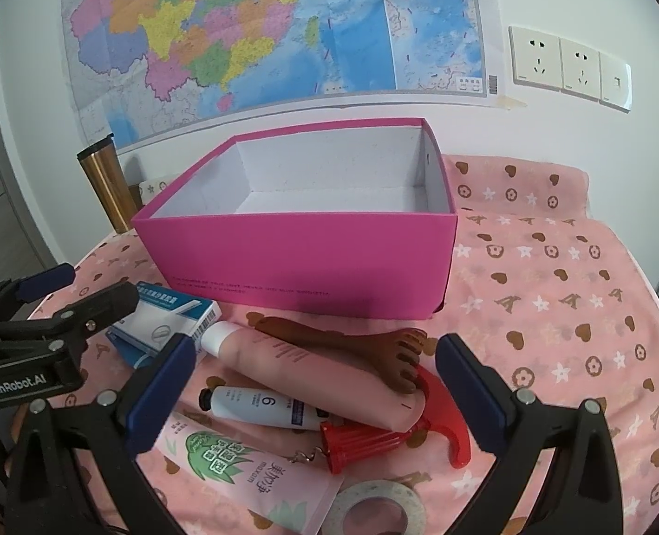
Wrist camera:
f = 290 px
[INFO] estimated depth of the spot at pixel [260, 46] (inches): 13
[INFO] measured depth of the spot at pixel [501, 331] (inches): 8
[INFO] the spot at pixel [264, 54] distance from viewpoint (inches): 13
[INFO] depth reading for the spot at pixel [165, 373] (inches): 3
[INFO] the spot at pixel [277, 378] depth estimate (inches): 7
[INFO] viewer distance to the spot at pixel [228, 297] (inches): 11
